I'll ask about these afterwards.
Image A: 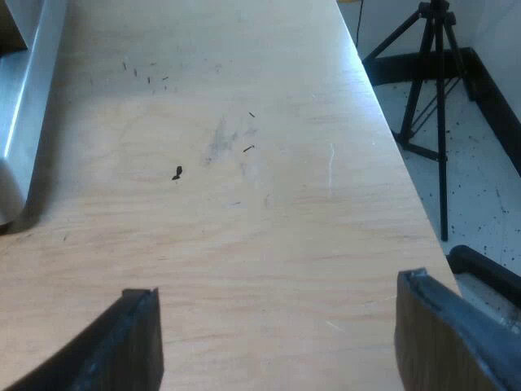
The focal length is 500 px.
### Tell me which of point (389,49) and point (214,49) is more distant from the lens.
point (389,49)

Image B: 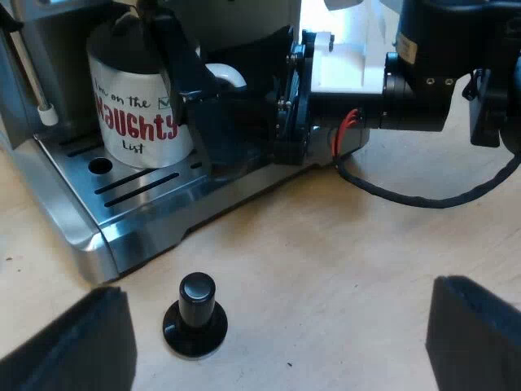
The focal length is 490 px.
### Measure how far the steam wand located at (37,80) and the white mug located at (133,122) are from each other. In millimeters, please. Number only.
77

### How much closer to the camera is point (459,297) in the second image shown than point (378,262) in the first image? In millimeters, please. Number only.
207

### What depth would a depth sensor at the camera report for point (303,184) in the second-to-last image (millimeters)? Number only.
350

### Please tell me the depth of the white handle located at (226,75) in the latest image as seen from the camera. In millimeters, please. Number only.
358

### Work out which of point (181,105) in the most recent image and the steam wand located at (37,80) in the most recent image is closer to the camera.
point (181,105) in the most recent image

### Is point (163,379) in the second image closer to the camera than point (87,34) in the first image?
Yes

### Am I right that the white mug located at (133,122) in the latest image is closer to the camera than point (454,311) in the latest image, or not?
No

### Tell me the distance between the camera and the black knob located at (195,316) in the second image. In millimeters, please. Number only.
349

